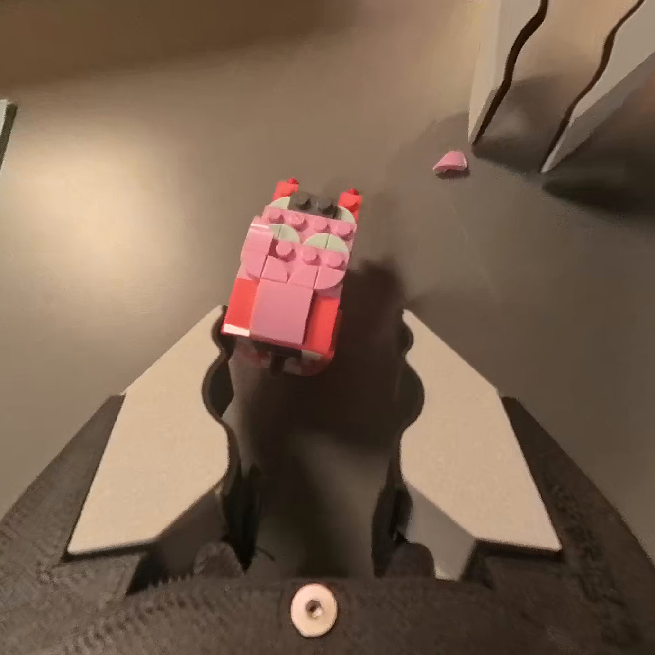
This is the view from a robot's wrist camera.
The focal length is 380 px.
Operator: Find the depth of the red-and-pink brick model at (291, 277). (Unit: millimeters) No need to be exact. Leave out the unit.
Robot: 117
Operator: I'm trying to figure out if the surface at (410, 328) or the table at (119, 201) is closer to the camera. Which?
Robot: surface at (410, 328)
Operator: Out of the surface at (625, 129) and the surface at (10, 350), which is closer in?
Robot: surface at (10, 350)
Operator: Depth to the surface at (50, 65), please. (Unit: millimeters) No need to be exact. Leave out the unit.
Robot: 202
Operator: Now find how far the table at (119, 201) is from the red-and-pink brick model at (291, 277). (Unit: millimeters) No need to be exact. Leave out the unit.
Robot: 110
Operator: What's the range from the camera to the surface at (110, 84) (millimeters)? No need to be exact. Leave out the unit.
Robot: 200
Operator: I need to know if the surface at (378, 29) is closer than 130mm to the camera. Answer yes or no.
Robot: No
Operator: Depth to the surface at (406, 31), please. (Unit: millimeters) No need to be exact. Leave out the unit.
Robot: 224
